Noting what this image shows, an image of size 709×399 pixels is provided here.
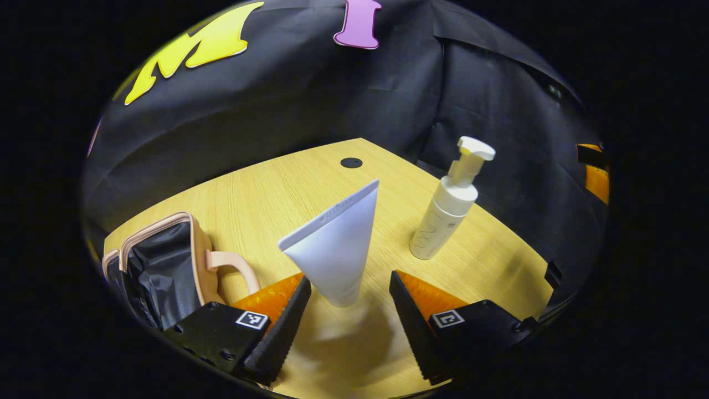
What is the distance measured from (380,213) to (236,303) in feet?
0.83

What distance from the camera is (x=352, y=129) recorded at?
0.51m

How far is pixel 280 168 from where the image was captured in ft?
1.26

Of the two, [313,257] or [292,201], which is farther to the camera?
[292,201]

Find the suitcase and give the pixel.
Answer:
(166, 266)

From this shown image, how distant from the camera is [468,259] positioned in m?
0.22

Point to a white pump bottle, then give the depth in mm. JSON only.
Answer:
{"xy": [451, 205], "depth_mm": 154}

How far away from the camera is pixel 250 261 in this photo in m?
0.20

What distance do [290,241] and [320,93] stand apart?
0.45m

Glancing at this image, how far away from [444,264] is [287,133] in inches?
18.18

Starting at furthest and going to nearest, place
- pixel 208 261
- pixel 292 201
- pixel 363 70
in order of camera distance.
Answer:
pixel 363 70 → pixel 292 201 → pixel 208 261

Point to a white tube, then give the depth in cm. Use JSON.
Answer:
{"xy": [332, 244], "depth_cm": 7.9}

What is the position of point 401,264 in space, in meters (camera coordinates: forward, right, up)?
(0.220, 0.065, -0.094)

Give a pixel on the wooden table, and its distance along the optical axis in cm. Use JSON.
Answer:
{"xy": [277, 194], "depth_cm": 31.7}

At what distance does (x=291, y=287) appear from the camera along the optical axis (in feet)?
0.36

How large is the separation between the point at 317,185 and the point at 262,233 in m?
0.15

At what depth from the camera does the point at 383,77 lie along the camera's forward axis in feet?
1.32

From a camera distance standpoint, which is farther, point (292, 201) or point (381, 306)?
point (292, 201)

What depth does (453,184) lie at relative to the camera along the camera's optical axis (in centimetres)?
15.3

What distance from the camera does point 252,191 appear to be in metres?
0.32

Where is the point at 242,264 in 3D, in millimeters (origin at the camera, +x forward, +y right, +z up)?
(150, -116, -74)
